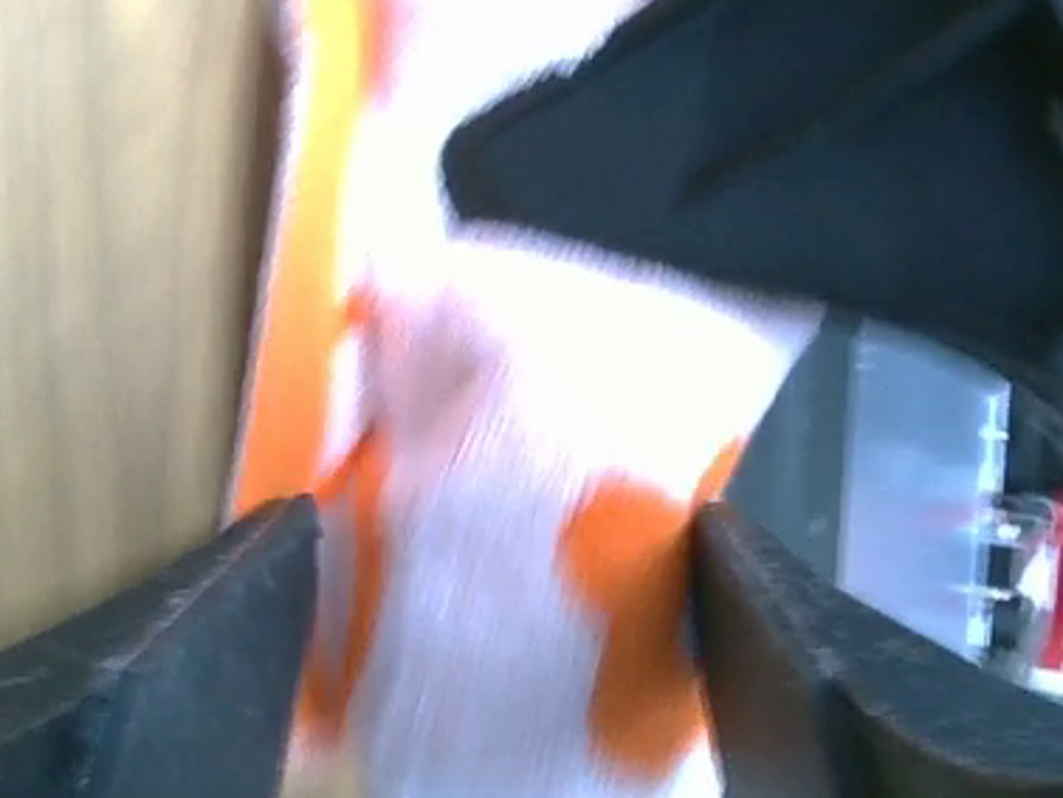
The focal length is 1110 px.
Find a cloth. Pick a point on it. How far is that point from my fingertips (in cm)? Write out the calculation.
Where the fingertips would meet: at (491, 522), depth ~ 14.9 cm
Cloth: at (511, 413), depth ~ 13.8 cm
Forward = object depth - fingertip depth = 13.8 - 14.9 = -1.1 cm
Right of the fingertips ~ 0.3 cm
Down from the fingertips ~ -1.5 cm
Straight-line distance = sqrt(forward**2 + right**2 + down**2) = sqrt((-1.1)**2 + 0.3**2 + (-1.5)**2) = 1.9 cm
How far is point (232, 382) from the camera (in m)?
0.144
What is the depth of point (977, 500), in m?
0.740
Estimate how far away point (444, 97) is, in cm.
14.8
